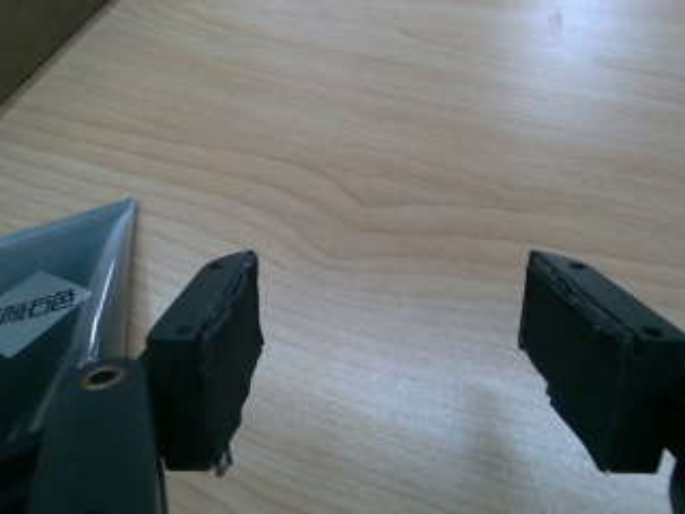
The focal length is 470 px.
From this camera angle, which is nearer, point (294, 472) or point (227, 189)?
point (294, 472)

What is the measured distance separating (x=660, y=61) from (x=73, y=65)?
0.291 meters

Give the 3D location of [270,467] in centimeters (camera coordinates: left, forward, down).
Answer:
(2.1, 13.4, 6.1)

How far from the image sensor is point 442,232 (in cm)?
16.8

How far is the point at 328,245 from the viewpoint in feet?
0.563

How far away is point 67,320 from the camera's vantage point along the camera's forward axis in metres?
0.144

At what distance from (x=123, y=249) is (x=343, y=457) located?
0.110 metres

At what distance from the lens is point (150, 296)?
0.557ft

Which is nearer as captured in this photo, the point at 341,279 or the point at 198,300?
the point at 198,300

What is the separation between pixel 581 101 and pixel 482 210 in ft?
0.237

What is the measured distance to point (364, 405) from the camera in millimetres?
140

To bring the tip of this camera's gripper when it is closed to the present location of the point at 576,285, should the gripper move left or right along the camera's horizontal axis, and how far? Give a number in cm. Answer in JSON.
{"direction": "right", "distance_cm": 3.1}

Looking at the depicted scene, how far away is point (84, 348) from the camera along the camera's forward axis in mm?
139

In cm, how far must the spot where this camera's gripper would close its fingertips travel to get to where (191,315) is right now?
5.1

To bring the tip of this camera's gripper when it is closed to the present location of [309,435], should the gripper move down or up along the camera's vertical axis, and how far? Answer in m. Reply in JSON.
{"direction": "down", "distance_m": 0.046}

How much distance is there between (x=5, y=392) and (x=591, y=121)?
22.3cm

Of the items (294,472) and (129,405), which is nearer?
(129,405)

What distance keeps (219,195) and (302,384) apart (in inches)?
3.45

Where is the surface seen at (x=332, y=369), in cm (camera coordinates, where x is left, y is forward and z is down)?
(0.3, 14.7, 3.5)

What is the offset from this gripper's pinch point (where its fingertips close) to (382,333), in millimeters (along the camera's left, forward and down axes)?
(-2, 39, 18)

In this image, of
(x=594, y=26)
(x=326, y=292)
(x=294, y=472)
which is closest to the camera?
(x=294, y=472)

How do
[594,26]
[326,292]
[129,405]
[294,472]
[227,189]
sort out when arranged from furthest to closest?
[594,26] > [227,189] > [326,292] > [294,472] > [129,405]

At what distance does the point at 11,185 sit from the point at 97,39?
0.349 feet

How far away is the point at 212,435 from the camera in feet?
0.237

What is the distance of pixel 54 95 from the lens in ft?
0.790

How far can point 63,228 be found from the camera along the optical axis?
18.2 cm

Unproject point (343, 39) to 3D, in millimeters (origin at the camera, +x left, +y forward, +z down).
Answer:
(-1, 235, -110)
